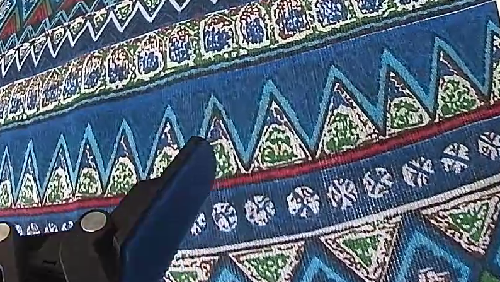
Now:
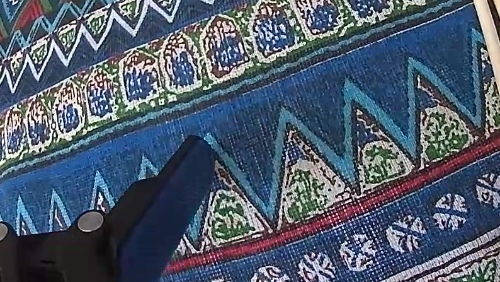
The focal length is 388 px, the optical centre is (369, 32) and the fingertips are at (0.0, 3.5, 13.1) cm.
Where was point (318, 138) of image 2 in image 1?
[357, 90]
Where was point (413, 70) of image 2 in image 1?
[438, 47]
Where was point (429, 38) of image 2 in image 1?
[453, 24]
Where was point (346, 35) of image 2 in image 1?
[388, 16]
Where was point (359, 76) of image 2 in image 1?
[395, 47]
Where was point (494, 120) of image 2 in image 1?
[499, 91]
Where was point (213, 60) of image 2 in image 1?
[280, 26]
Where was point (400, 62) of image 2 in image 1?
[428, 40]
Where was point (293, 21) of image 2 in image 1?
[347, 2]
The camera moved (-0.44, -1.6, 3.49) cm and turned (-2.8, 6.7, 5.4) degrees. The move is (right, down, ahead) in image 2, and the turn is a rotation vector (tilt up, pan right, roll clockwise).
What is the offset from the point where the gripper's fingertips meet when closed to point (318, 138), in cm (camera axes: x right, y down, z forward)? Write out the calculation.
In image 1: (357, 90)
Lens distortion: small
With the camera's turn undone = (357, 90) rotated by (2.8, -6.7, -5.4) degrees = (316, 74)
Parallax in y = 74 − 138 = -64 px
Pixels from centre = 74 − 32 = 42 px
Depth = (focal length × move down − pixels from centre × move ahead) / parallax = (388 × (-1.6) − 42 × 3.49) / (-64) = (-620.8 − 146.58) / (-64) = -767.38 / (-64) = 12.0 cm
Right of the camera = (x − centre x) × depth / focal length = (318 − 369) × 12.0 / 388 = -1.6 cm
Down from the camera = (y − centre y) × depth / focal length = (138 − 32) × 12.0 / 388 = 3.3 cm
From the fingertips = (right, down, depth) − fingertips = (-1.6, 3.3, 12.0) − (0.0, 3.5, 13.1) = (-1.6, -0.2, -1.1) cm
Between the fingers? yes
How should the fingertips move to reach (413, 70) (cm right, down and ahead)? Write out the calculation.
In image 1: (438, 47)
Lens distortion: small
With the camera's turn undone = (438, 47) rotated by (2.8, -6.7, -5.4) degrees = (392, 24)
Parallax in y = 24 − 70 = -46 px
Pixels from centre = 24 − 32 = -8 px
Depth = (focal length × move down − pixels from centre × move ahead) / parallax = (388 × (-1.6) − (-8) × 3.49) / (-46) = (-620.8 − (-27.92)) / (-46) = -592.88 / (-46) = 12.9 cm
Right of the camera = (x − centre x) × depth / focal length = (413 − 369) × 12.9 / 388 = 1.5 cm
Down from the camera = (y − centre y) × depth / focal length = (70 − 32) × 12.9 / 388 = 1.3 cm
From the fingertips = (right, down, depth) − fingertips = (1.5, 1.3, 12.9) − (0.0, 3.5, 13.1) = (1.5, -2.2, -0.2) cm
Between the fingers? no
